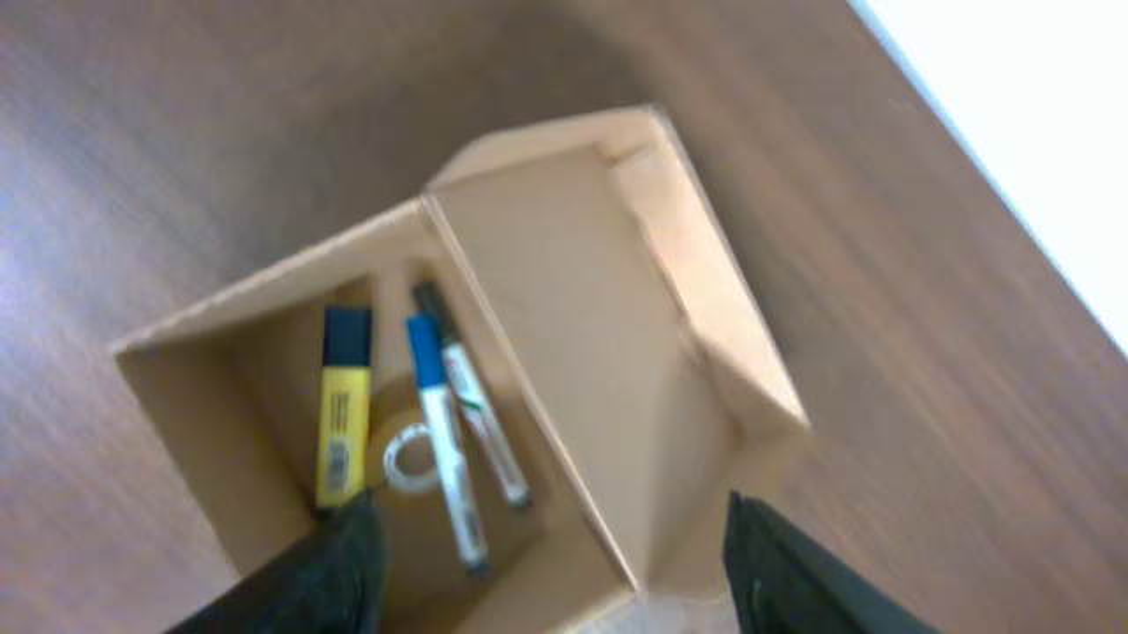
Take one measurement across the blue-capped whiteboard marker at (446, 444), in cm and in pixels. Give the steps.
Physical size ≈ 14.6 cm
Endpoints: (418, 315), (475, 573)
Apparent size = √((475 - 418)² + (573 - 315)²) = 264 px
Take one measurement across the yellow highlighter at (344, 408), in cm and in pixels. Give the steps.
Physical size ≈ 2.4 cm
Endpoints: (321, 407), (369, 410)
Apparent size = √((369 - 321)² + (410 - 407)²) = 48 px
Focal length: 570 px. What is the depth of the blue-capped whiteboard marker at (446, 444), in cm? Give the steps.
Depth = focal length × physical size / apparent size = 570 × 14.6 / 264 = 31.5 cm
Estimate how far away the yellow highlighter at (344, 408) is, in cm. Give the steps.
Depth = focal length × physical size / apparent size = 570 × 2.4 / 48 = 28.5 cm
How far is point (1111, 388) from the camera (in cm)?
39.7
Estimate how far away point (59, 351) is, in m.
0.296
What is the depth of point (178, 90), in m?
0.305
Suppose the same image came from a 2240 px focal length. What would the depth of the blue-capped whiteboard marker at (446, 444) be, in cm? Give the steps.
Depth = focal length × physical size / apparent size = 2240 × 14.6 / 264 = 123.9 cm
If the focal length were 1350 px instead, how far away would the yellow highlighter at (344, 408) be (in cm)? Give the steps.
Depth = focal length × physical size / apparent size = 1350 × 2.4 / 48 = 67.5 cm
